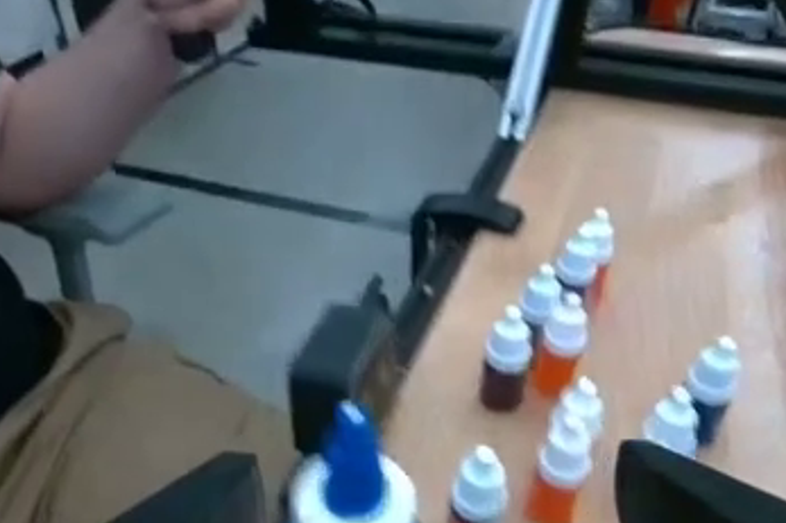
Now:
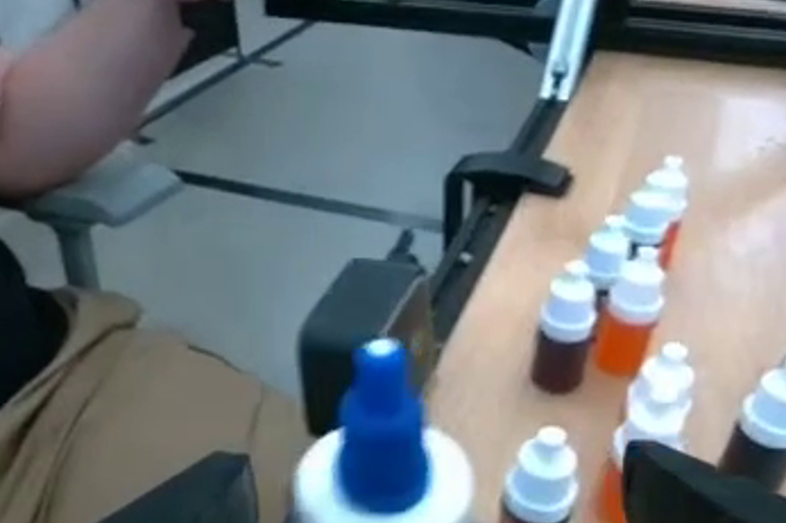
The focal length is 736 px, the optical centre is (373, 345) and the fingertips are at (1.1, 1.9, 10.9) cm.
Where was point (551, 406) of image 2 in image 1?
[494, 423]
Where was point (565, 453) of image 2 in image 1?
[496, 468]
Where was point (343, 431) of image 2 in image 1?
[329, 467]
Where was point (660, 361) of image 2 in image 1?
[575, 393]
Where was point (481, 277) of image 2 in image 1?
[439, 310]
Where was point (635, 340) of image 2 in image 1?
[564, 369]
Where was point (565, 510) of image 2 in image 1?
[496, 513]
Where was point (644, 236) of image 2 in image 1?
[576, 279]
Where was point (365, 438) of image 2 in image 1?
[344, 472]
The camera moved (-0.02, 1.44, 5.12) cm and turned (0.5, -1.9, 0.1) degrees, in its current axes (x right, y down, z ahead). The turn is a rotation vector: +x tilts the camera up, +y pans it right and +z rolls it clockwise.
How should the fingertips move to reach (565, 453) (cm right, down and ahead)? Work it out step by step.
In image 1: (496, 468)
Lens distortion: small
Without the rotation = (496, 468) rotated by (-0.5, 1.9, -0.1) degrees = (522, 475)
Parallax in x = 522 - 565 = -43 px
Pixels from centre = 522 - 373 = 149 px
Depth = (focal length · move right - pixels from centre · move ahead) / parallax = (736 · (-0.02) - 149 · 5.12) / (-43) = (-14.72 - 762.88) / (-43) = -777.6 / (-43) = 18.1 cm
Right of the camera = (x - centre x) · depth / focal length = (565 - 373) · 18.1 / 736 = 4.7 cm
Down from the camera = (y - centre y) · depth / focal length = (453 - 345) · 18.1 / 736 = 2.7 cm
Offset = (right, down, depth) - fingertips = (4.7, 2.7, 18.1) - (1.1, 1.9, 10.9) = (3.6, 0.8, 7.2) cm
Would the fingertips close on that exact spot? no
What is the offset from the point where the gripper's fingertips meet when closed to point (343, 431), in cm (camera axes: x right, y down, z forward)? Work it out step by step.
In image 1: (329, 467)
Lens distortion: small
Without the rotation = (329, 467) rotated by (-0.5, 1.9, -0.1) degrees = (354, 473)
Parallax in y = 473 - 431 = 42 px
Pixels from centre = 473 - 345 = 128 px
Depth = (focal length · move down - pixels from centre · move ahead) / parallax = (736 · 1.44 - 128 · 5.12) / 42 = (1059.84 - 655.36) / 42 = 404.48 / 42 = 9.6 cm
Right of the camera = (x - centre x) · depth / focal length = (343 - 373) · 9.6 / 736 = -0.4 cm
Down from the camera = (y - centre y) · depth / focal length = (431 - 345) · 9.6 / 736 = 1.1 cm
Offset = (right, down, depth) - fingertips = (-0.4, 1.1, 9.6) - (1.1, 1.9, 10.9) = (-1.5, -0.8, -1.3) cm
Would the fingertips close on that exact spot? maybe
